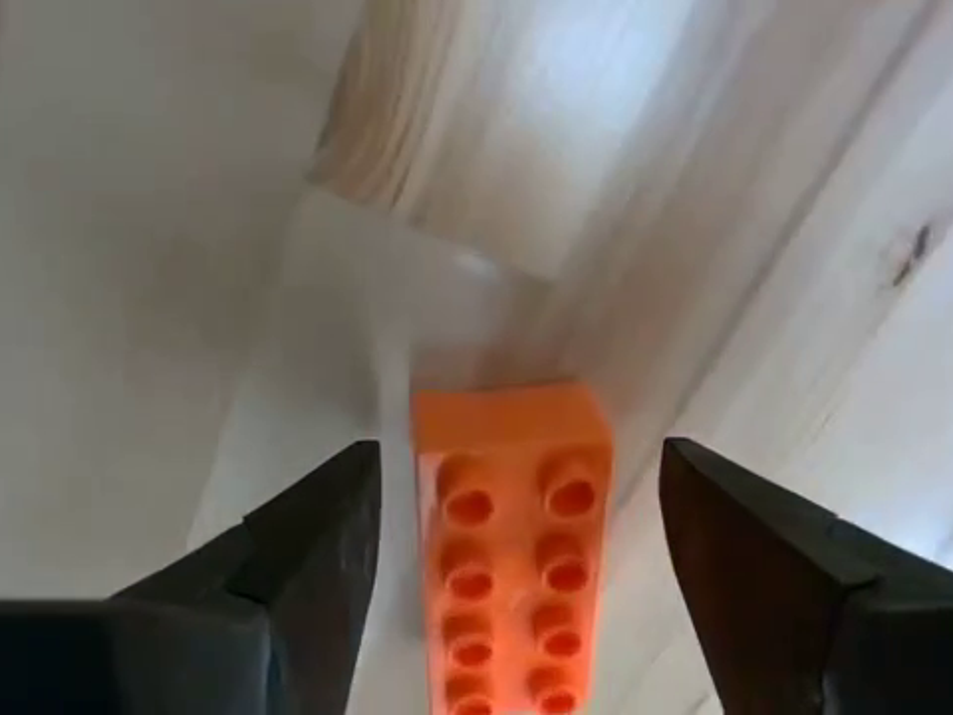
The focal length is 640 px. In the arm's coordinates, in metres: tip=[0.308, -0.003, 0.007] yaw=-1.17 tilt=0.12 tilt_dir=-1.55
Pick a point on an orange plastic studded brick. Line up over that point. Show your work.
Orange plastic studded brick: pixel (513, 445)
Where the gripper would land: (514, 469)
Gap right in the image: about -0.001 m
Gap up in the image: about 0.007 m
Image right, in the arm's axes = (cos(yaw), sin(yaw)) = (cos(-1.17), sin(-1.17)) = (0.390, -0.921)
Image up, in the arm's axes = (-sin(yaw), cos(yaw)) = (0.921, 0.390)
Move = gap right * image right + gap up * image up = -0.001 * (0.390, -0.921) + 0.007 * (0.921, 0.390) = (0.006, 0.004) m
Goal = tip + move = (0.308, -0.003) + (0.006, 0.004) = (0.314, 0.001) m
Length of the move = sqrt(0.006^2 + 0.004^2) = 0.007 m
Lined up before moving (within 0.02 m)? 0.007 < 0.02, so yes
